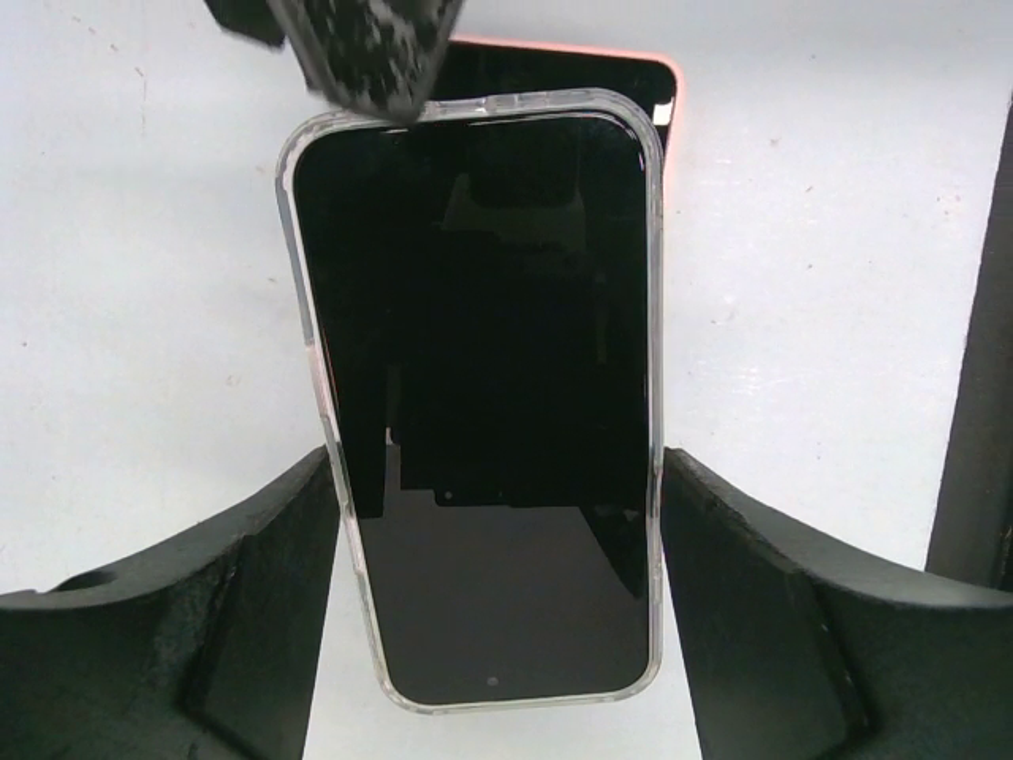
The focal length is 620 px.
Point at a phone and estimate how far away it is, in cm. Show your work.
Position in the image: (477, 246)
Edge pixels: (321, 414), (659, 389)
Size in pixels = sqrt((659 - 321)^2 + (414 - 389)^2) = 339 px
Physical size ≈ 7.5 cm
Depth = focal length * physical size / size in pixels = 620 * 7.5 / 339 = 13.7 cm
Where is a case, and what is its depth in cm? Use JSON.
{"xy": [599, 103], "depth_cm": 11.7}
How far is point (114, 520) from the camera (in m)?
0.340
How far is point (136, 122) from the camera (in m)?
0.311
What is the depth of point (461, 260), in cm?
12.7
